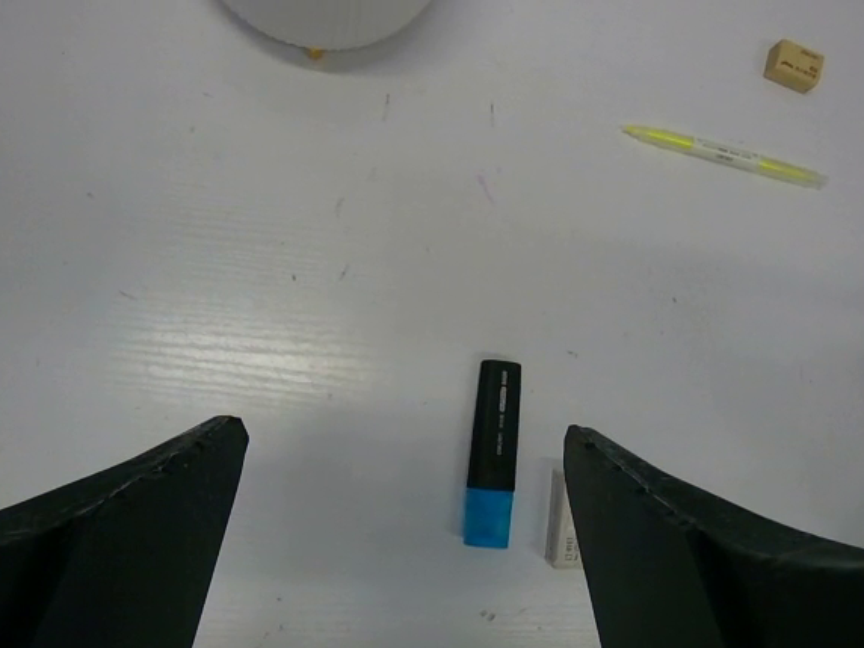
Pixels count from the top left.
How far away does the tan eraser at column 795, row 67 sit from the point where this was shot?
0.386 m
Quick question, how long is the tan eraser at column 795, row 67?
0.037 m
